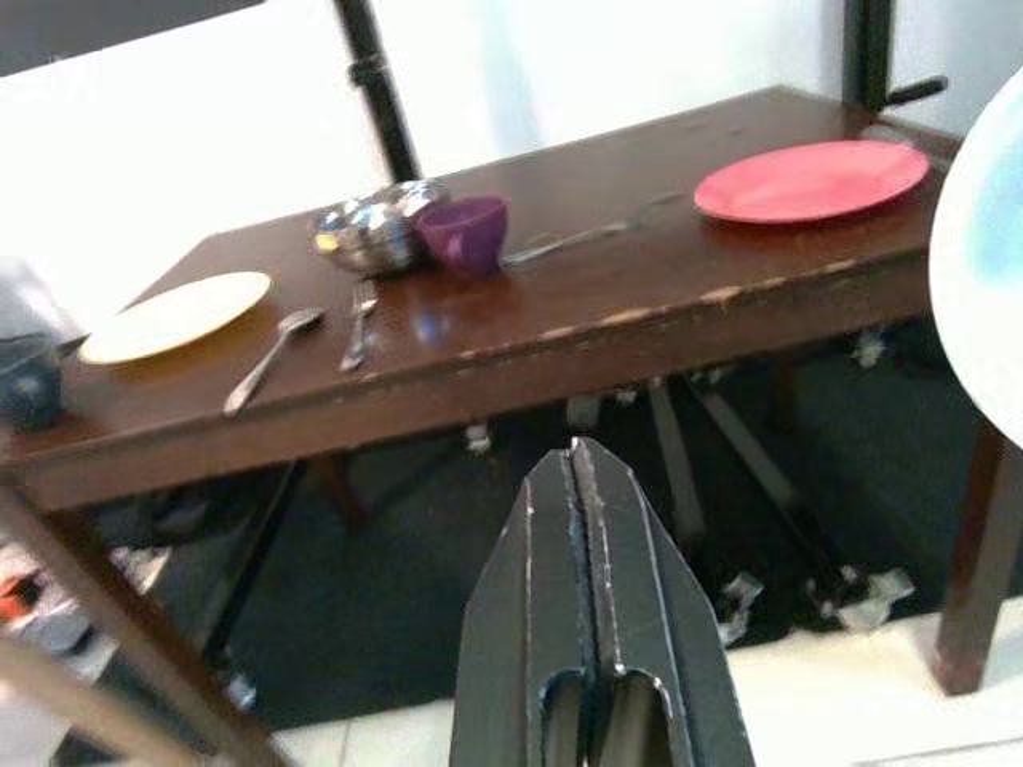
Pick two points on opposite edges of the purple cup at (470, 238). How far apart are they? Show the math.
Real size ≈ 8.3 cm
Edge pixels: (426, 246), (506, 233)
Apparent size = √((506 − 426)² + (246 − 233)²) = 81 px
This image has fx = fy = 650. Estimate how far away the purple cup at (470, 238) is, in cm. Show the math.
Distance = focal length × real size ÷ apparent size = 650 × 8.3 ÷ 81 = 66.6 cm
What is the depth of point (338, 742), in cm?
90.8
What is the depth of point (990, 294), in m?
0.205
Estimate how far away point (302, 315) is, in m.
0.655
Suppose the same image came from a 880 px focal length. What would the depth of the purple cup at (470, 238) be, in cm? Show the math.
Distance = focal length × real size ÷ apparent size = 880 × 8.3 ÷ 81 = 90.2 cm
